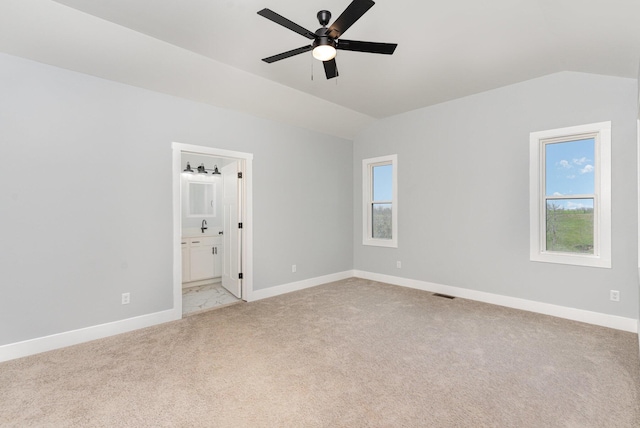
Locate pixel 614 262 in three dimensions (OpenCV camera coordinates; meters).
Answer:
(3.24, 0.53, 3.27)

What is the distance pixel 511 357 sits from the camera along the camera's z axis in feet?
8.74

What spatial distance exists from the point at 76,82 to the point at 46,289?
6.82ft

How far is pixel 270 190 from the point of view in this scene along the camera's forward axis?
184 inches

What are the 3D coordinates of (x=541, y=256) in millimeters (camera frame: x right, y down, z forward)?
(2790, 535, 3746)

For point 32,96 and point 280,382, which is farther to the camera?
point 32,96

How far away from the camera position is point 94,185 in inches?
123

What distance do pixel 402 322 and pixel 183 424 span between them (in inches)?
97.7

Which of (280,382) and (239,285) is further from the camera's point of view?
(239,285)

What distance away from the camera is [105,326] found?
315 cm

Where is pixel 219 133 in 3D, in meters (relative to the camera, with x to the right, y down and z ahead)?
(-1.38, -1.11, 4.09)

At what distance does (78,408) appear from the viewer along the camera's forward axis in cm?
201

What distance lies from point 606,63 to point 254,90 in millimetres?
3890

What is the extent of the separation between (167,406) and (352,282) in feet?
12.5

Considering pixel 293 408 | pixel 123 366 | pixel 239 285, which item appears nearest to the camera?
pixel 293 408

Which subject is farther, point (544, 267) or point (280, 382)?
point (544, 267)

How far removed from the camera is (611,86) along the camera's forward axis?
3307mm

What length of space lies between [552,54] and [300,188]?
3.62m

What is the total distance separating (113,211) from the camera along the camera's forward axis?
323cm

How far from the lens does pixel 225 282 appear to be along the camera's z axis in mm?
5125

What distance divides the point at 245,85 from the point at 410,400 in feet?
12.2

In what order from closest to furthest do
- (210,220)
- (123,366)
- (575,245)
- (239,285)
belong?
1. (123,366)
2. (575,245)
3. (239,285)
4. (210,220)

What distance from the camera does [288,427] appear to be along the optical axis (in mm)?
1822
